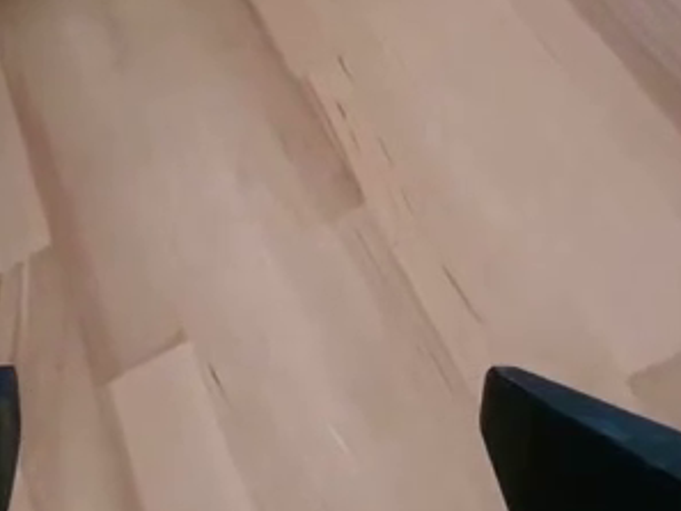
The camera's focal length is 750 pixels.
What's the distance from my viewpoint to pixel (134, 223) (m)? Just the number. 0.338
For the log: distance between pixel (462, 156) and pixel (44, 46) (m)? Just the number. 0.236
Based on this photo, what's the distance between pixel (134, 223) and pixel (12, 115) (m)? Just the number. 0.109
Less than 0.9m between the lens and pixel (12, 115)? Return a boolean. True
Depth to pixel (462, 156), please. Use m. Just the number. 0.317
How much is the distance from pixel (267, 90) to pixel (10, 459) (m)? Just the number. 0.275
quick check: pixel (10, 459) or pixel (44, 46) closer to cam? pixel (10, 459)
